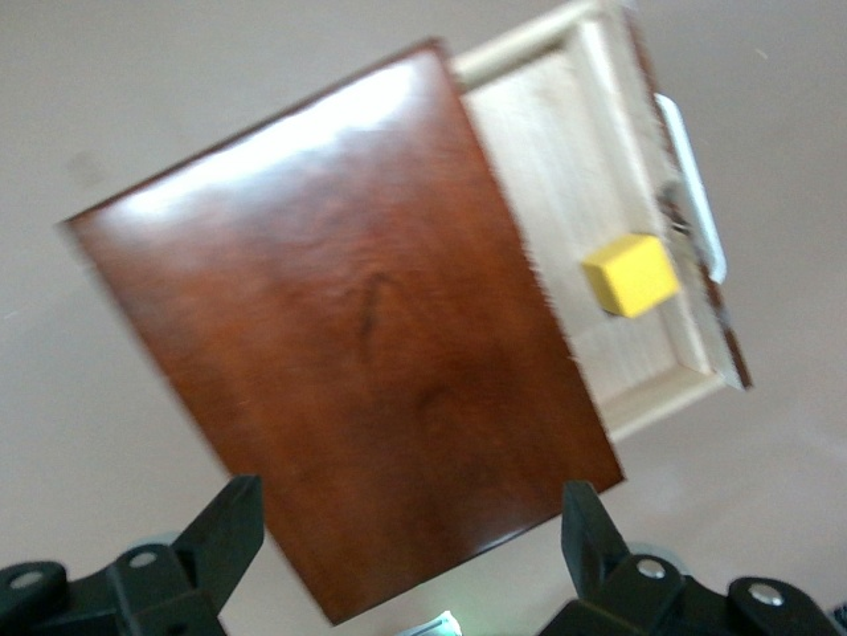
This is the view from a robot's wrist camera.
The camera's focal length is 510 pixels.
Input: Could you estimate the x, y, z coordinates of the white handle relative to the camera? I'd like them in centimeters, and the axes are x right, y down, z forward.
Output: (22.2, -5.0, 39.2)
